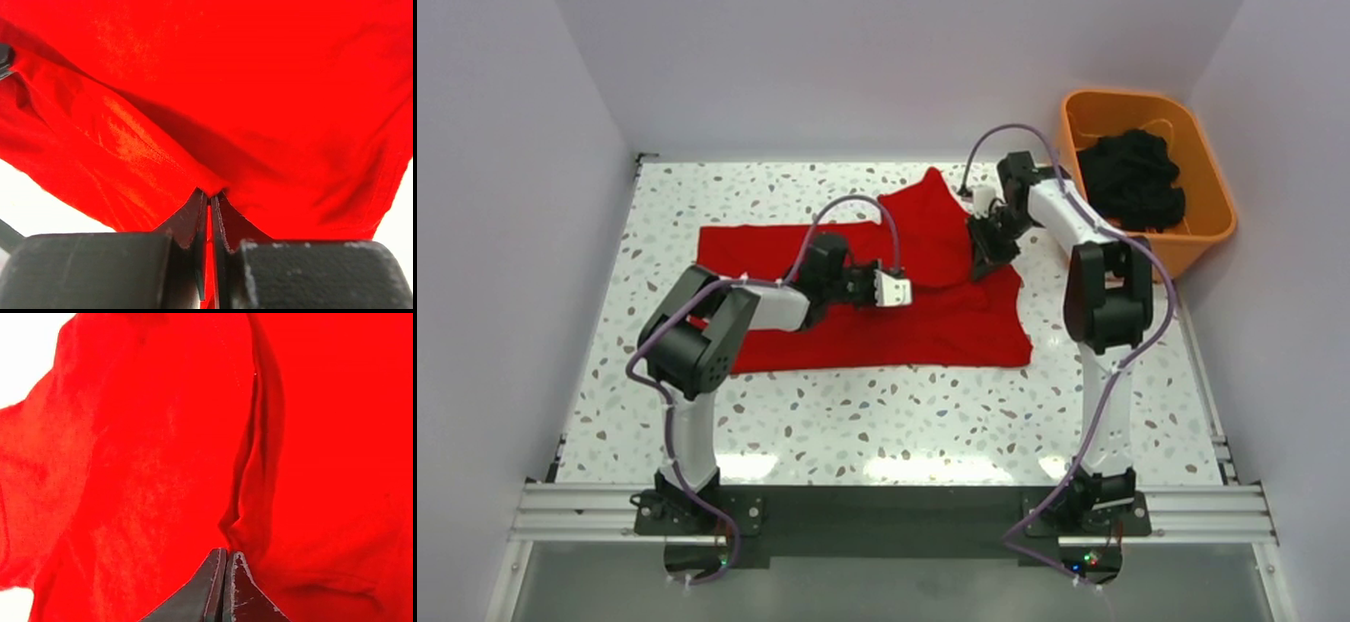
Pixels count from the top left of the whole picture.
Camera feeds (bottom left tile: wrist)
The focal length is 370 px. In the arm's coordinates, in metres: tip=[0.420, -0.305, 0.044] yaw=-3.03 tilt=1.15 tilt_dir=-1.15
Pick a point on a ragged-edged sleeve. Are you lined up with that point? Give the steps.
Ragged-edged sleeve: pixel (23, 485)
Spot straight below the gripper: (262, 561)
Error right in the picture ≈ -0.214 m
Error up in the picture ≈ 0.063 m
Picture right, in the arm's axes = (cos(yaw), sin(yaw)) = (cos(-3.03), sin(-3.03)) = (-0.994, -0.111)
Picture up, in the arm's axes = (-sin(yaw), cos(yaw)) = (0.111, -0.994)
Move = error right × picture right + error up × picture up = -0.214 × (-0.994, -0.111) + 0.063 × (0.111, -0.994) = (0.220, -0.039) m
Target = tip + move = (0.420, -0.305) + (0.220, -0.039) = (0.640, -0.344) m
Length of the move = √(0.220² + (-0.039)²) = 0.223 m
Lined up (within 0.02 m)? 0.223 ≥ 0.02, so no
